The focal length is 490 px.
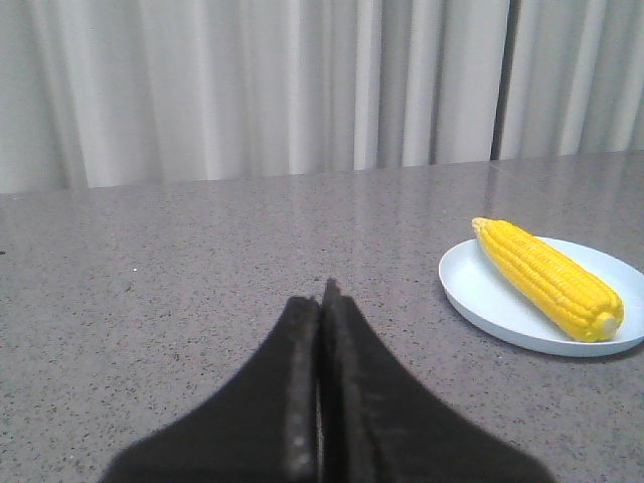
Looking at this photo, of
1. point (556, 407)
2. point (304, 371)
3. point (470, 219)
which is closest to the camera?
point (304, 371)

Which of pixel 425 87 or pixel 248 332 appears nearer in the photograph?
pixel 248 332

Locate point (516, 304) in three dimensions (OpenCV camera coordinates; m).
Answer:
(0.171, 0.075, 0.439)

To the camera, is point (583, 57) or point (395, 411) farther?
point (583, 57)

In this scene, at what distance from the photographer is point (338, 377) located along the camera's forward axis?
89mm

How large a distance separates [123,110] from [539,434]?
66.8 centimetres

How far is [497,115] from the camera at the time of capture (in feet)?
2.79

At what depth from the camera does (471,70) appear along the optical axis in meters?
0.80

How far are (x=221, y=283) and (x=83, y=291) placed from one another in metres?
0.13

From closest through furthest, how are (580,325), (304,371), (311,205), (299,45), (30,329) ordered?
(304,371) → (580,325) → (30,329) → (311,205) → (299,45)

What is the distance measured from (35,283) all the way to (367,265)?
334mm

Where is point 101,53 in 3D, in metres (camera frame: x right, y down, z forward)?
(-0.308, -0.230, 0.691)

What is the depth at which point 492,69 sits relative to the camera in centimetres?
80.0

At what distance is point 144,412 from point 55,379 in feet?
0.27

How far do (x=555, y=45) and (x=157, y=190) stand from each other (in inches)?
26.66

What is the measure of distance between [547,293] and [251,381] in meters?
0.38

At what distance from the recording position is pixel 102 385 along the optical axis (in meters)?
0.36

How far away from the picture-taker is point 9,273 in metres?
0.52

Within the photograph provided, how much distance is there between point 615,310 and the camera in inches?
14.71

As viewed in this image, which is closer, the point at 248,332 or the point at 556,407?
the point at 556,407

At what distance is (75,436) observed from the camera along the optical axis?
1.040 ft

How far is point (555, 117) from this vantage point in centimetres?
86.9

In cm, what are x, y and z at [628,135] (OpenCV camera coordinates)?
(55.2, -15.2, 90.0)
